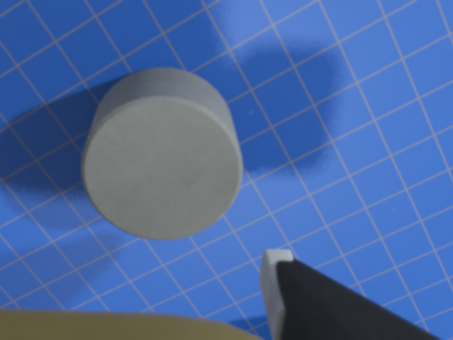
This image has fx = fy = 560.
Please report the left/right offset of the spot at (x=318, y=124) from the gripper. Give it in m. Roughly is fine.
Approximately 0.05 m right.
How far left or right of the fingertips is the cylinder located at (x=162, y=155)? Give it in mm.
Something like 12 mm right.
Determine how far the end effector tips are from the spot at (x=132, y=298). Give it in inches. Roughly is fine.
approx 2 in
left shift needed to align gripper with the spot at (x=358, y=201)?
nope
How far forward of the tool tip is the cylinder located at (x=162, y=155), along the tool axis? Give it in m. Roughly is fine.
Roughly 0.01 m.
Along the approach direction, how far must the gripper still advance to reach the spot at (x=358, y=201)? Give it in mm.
35 mm more.
